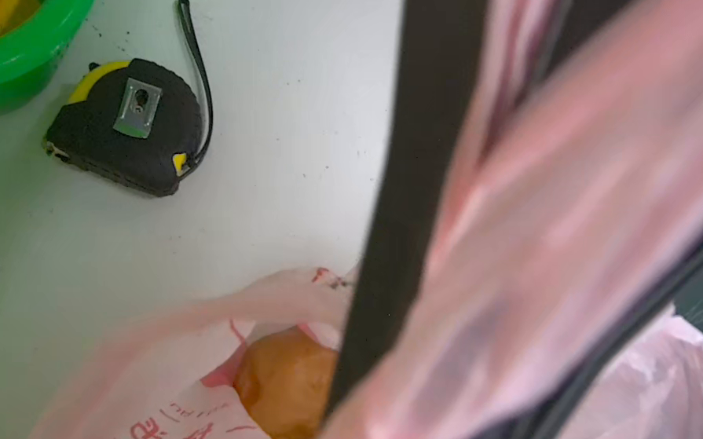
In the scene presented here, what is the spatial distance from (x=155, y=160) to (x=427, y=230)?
0.298 metres

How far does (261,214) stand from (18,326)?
0.465ft

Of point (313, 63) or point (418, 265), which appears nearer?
point (418, 265)

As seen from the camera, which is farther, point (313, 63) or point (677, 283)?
point (313, 63)

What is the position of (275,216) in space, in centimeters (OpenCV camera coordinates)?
(-4.8, -0.2, 35.6)

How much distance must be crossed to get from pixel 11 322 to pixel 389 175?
31.7 centimetres

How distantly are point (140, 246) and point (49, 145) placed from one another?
69mm

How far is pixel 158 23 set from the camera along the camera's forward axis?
1.226 feet

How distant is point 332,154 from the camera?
1.246 feet

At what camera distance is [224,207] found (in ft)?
1.145

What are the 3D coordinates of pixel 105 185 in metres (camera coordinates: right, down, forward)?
(-0.145, -0.019, 0.334)

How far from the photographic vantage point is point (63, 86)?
344mm

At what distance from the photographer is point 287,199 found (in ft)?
1.185

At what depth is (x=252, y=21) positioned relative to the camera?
39.4 centimetres

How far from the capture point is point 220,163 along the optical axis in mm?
357

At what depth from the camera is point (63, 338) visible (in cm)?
30.5

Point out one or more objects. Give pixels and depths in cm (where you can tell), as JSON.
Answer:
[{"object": "tape measure", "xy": [129, 129], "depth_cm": 31.4}, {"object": "potato", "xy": [288, 388]}]
